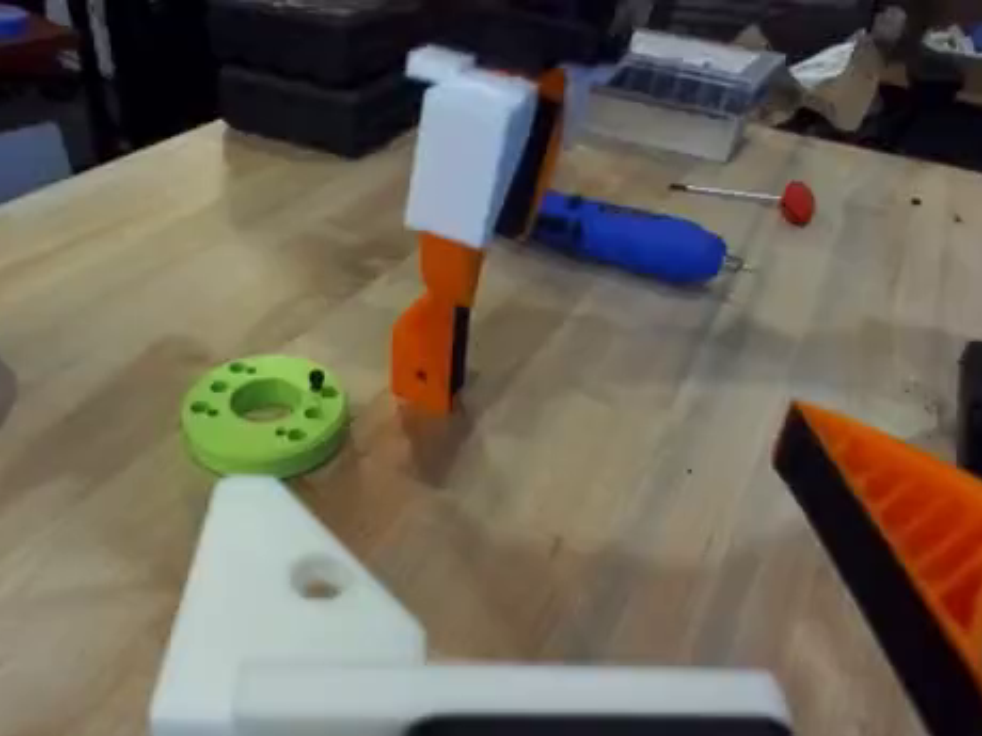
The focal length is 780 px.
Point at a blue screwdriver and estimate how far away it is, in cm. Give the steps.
Location: (647, 244)
Edges: (629, 269), (644, 212)
Size in pixels = sqrt((644 - 629)^2 + (269 - 212)^2) = 59 px
Physical size: about 4.3 cm
Distance from the camera = focal length * physical size / size in pixels = 780 * 4.3 / 59 = 56.8 cm
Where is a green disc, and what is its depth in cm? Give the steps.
Location: (263, 412)
Edges: (182, 417), (349, 417)
Size in pixels = 349 - 182 = 167 px
Physical size: about 8.7 cm
Distance from the camera = focal length * physical size / size in pixels = 780 * 8.7 / 167 = 40.6 cm
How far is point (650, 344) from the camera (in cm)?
51.9
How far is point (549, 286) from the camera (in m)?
0.572
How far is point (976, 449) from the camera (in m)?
0.425
